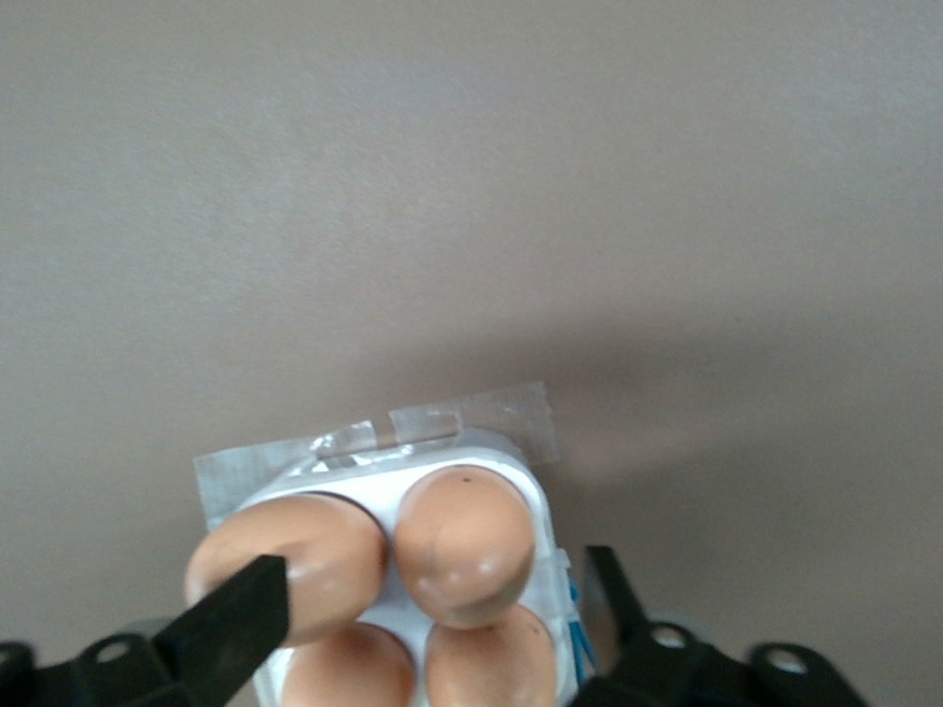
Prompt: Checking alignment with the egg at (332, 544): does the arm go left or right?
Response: Left.

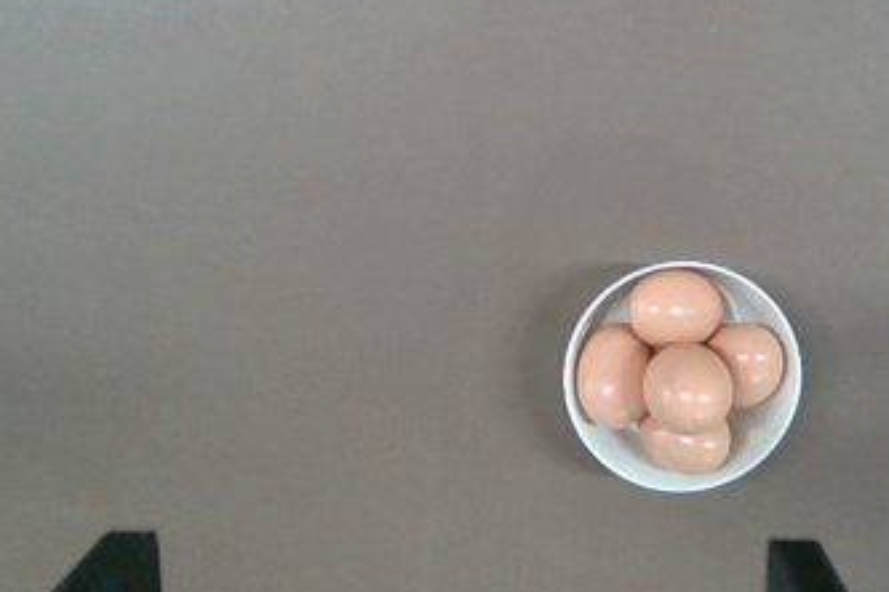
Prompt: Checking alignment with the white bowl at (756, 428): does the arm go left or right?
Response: Right.

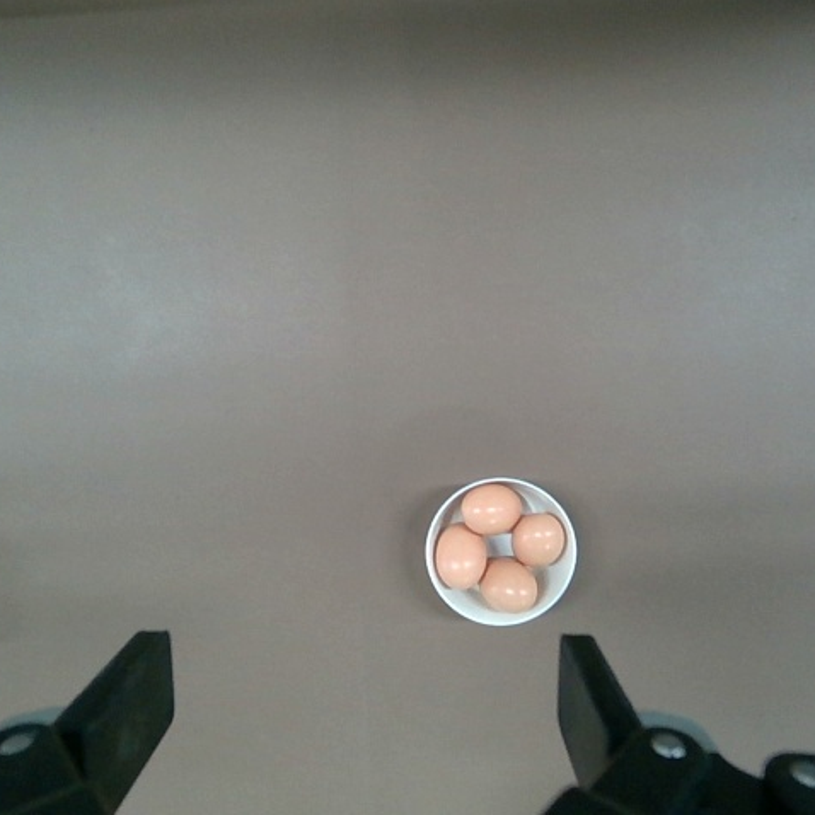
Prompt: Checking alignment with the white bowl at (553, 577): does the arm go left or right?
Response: Right.

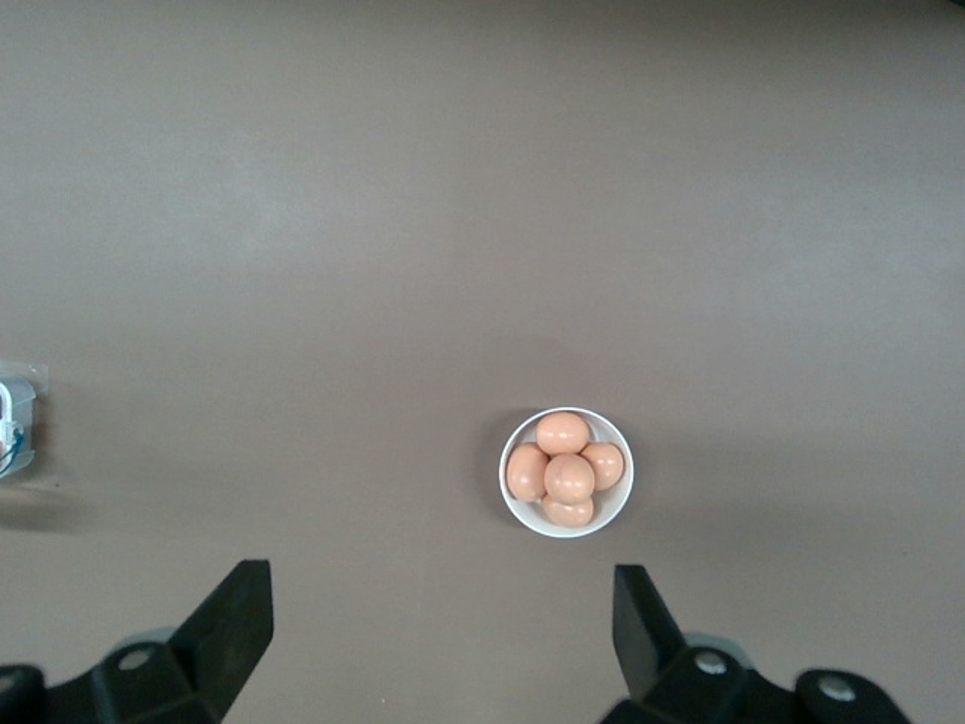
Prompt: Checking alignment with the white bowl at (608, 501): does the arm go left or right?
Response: Right.

